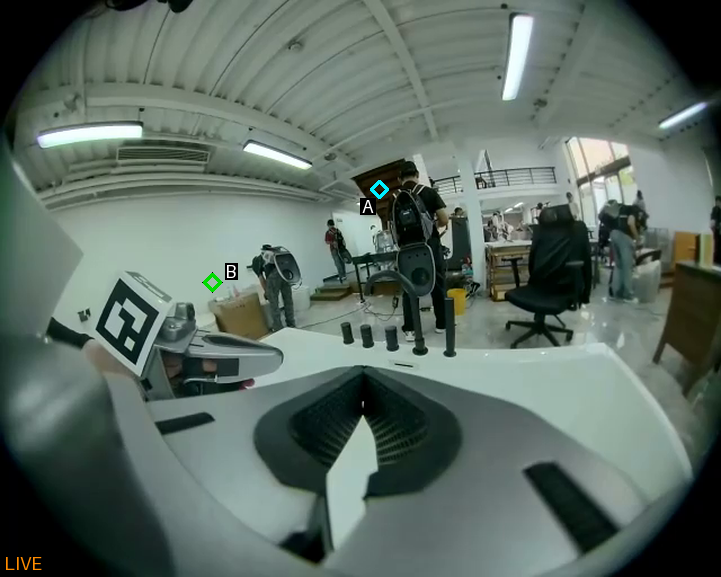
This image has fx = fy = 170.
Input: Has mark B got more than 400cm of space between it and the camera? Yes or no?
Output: No
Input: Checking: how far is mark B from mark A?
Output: Roughly 404cm.
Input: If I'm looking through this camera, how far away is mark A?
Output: The depth is 388cm.
